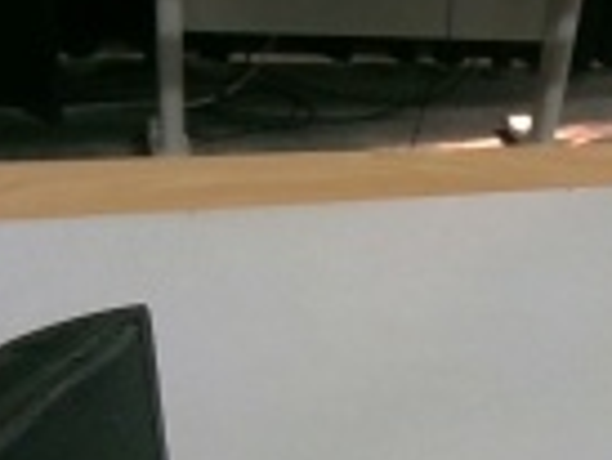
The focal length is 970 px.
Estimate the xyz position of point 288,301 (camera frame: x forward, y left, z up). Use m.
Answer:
(0.414, 0.006, -0.030)

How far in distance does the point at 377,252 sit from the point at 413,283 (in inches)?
1.21

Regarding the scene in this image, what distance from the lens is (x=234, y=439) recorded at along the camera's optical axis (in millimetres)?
339

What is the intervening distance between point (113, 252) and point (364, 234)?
10.9 centimetres

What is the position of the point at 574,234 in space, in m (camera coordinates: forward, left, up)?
(0.480, -0.135, -0.001)

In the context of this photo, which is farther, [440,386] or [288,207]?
[288,207]

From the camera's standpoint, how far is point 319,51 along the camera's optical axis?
2.380m

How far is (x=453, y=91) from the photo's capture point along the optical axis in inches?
91.28

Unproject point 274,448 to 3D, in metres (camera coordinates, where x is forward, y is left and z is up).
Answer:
(0.336, 0.010, -0.074)

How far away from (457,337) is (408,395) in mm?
45

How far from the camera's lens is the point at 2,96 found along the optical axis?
5.997ft

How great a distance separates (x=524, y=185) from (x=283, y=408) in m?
0.266

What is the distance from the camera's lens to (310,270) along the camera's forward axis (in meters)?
0.436

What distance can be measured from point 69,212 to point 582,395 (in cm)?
26.3

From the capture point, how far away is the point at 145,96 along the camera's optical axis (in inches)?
85.74

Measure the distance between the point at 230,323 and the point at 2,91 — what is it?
152.2cm

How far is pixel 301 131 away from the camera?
206.0 centimetres

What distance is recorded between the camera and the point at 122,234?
1.491ft

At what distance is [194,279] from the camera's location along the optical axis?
1.399 ft
